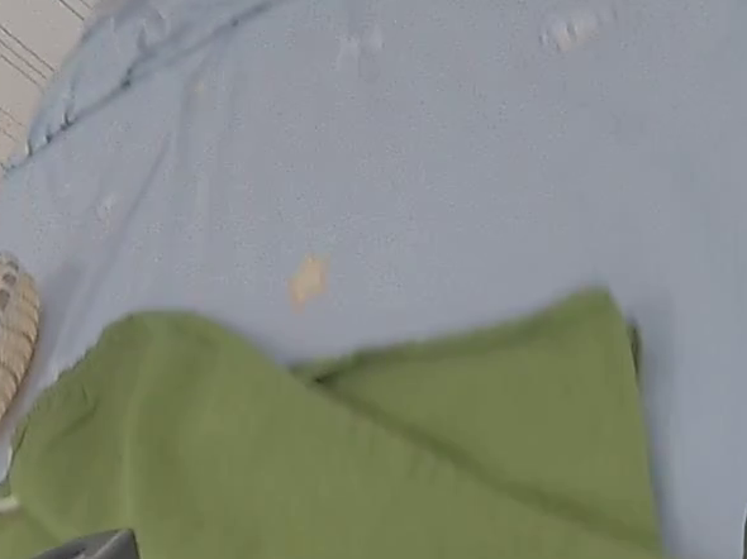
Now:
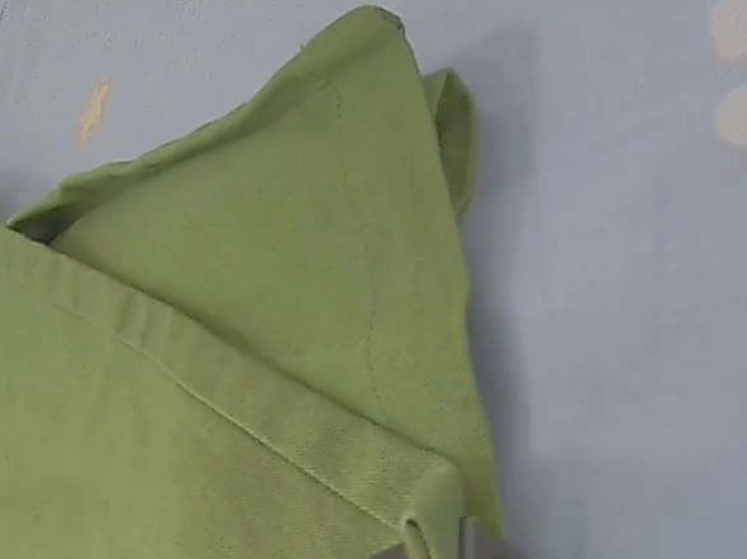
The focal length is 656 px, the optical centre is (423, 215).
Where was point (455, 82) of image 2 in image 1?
[635, 327]
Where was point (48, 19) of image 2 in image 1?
[233, 180]
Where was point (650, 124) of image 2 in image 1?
[730, 360]
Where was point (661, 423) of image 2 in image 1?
[730, 502]
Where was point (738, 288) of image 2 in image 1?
out of view
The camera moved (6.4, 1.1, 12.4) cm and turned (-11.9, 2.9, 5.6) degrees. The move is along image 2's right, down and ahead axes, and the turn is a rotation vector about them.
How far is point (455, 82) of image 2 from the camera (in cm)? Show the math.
In image 1: (635, 327)
Lens distortion: small
Without the rotation = (635, 327) rotated by (11.9, -2.9, -5.6) degrees = (600, 170)
Shift in x = 600 - 455 = 145 px
Pixels from centre = 600 - 423 = 177 px
Depth = (focal length · move right - pixels from centre · move ahead) / shift = (656 · 6.4 - 177 · 12.4) / 145 = (4198.4 - 2194.8) / 145 = 2003.6 / 145 = 13.8 cm
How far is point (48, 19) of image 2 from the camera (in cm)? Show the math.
In image 1: (233, 180)
Lens distortion: too large to triangulate
Depth by eye ≈ 42.3 cm
